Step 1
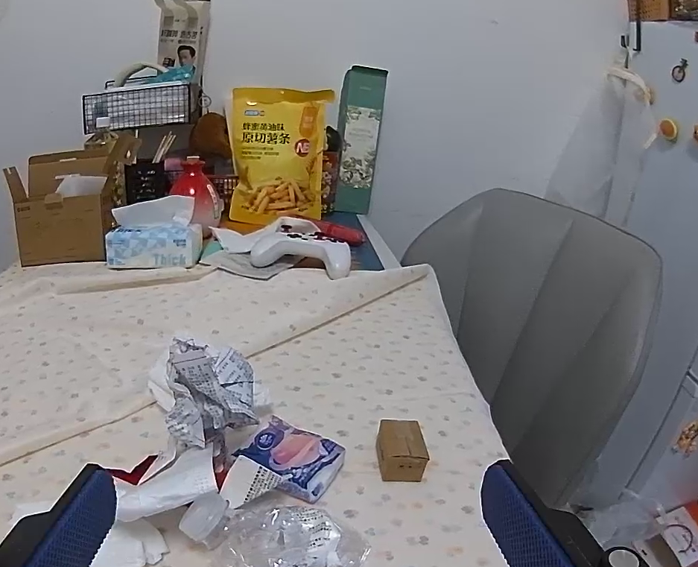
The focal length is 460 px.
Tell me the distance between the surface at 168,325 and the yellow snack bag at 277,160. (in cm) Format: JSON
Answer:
{"answer_cm": 50.3}
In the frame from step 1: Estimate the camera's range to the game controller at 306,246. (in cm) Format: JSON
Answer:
{"answer_cm": 69.5}
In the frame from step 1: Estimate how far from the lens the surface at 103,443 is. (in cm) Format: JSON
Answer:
{"answer_cm": 31.5}
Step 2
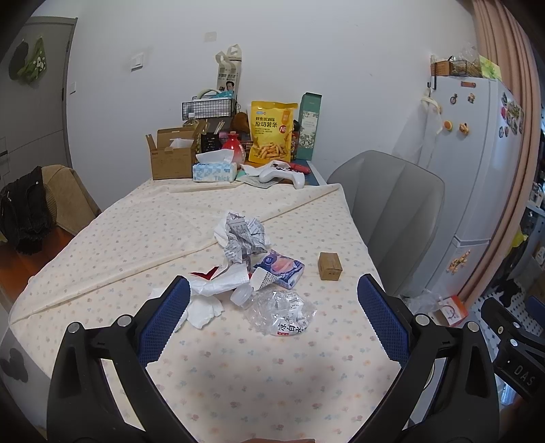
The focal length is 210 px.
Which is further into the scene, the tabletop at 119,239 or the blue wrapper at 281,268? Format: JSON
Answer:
{"answer": "tabletop"}
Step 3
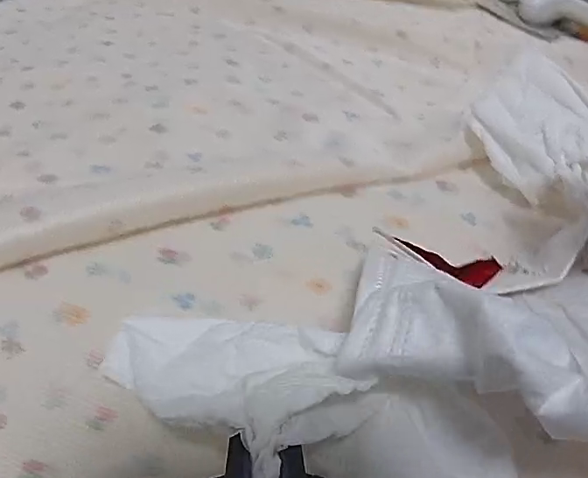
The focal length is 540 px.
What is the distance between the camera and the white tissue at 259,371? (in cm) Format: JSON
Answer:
{"answer_cm": 14.5}
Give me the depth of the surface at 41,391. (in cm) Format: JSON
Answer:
{"answer_cm": 13.8}
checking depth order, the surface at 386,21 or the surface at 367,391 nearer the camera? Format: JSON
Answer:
{"answer": "surface at 367,391"}
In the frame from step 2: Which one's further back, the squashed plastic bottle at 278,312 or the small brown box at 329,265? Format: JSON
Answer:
{"answer": "small brown box"}
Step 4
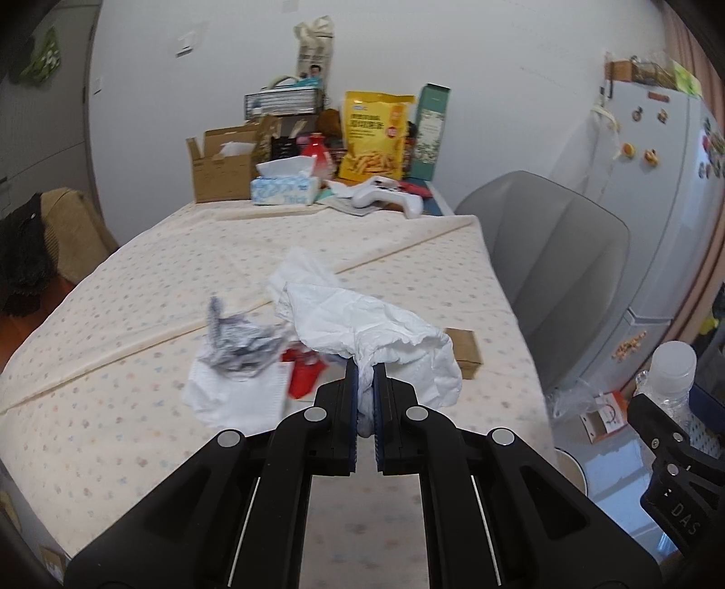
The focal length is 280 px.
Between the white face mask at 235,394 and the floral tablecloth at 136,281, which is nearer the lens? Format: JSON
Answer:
{"answer": "white face mask"}
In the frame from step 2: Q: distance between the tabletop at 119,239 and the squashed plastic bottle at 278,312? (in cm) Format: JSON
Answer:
{"answer_cm": 37.7}
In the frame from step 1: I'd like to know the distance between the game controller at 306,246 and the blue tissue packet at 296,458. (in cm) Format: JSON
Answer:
{"answer_cm": 42.9}
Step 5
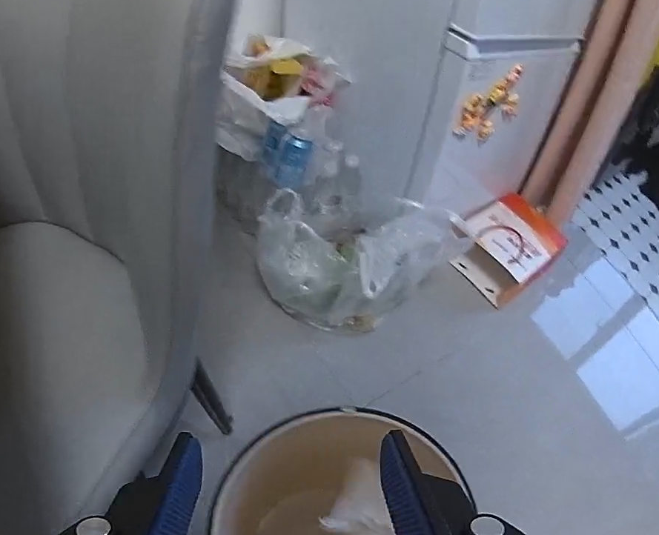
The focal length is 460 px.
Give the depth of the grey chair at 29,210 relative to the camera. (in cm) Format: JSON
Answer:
{"answer_cm": 48.5}
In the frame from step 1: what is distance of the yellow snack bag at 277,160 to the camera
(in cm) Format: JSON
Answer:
{"answer_cm": 88.7}
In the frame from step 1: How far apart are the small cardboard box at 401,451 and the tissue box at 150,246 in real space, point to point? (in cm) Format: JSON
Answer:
{"answer_cm": 48.7}
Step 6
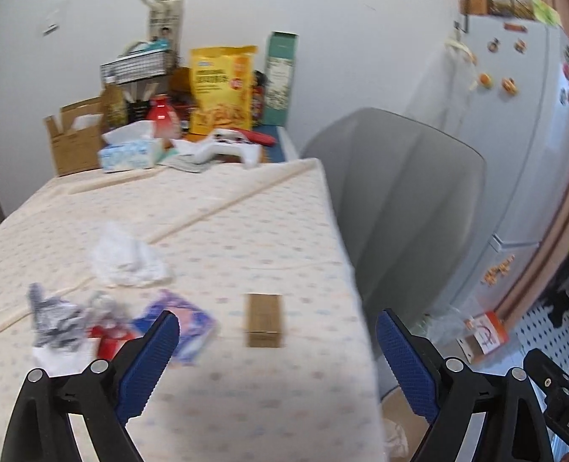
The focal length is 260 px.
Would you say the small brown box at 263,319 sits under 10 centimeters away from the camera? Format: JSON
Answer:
{"answer": false}
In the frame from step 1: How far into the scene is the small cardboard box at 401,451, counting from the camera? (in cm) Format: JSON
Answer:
{"answer_cm": 32.2}
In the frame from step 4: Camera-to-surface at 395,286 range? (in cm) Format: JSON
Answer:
{"answer_cm": 37.1}
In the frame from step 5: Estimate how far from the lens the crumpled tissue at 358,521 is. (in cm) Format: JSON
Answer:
{"answer_cm": 53.0}
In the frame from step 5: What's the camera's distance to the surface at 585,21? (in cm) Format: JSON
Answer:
{"answer_cm": 79.6}
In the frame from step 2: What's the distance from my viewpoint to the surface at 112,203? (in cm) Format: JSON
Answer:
{"answer_cm": 126.3}
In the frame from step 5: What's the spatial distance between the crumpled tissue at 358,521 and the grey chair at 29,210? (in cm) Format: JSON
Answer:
{"answer_cm": 59.0}
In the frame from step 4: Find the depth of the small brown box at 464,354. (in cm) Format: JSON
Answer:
{"answer_cm": 24.4}
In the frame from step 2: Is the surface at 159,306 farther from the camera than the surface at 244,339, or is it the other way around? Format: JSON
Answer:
{"answer": "surface at 244,339"}
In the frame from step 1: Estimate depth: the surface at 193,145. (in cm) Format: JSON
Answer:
{"answer_cm": 99.2}
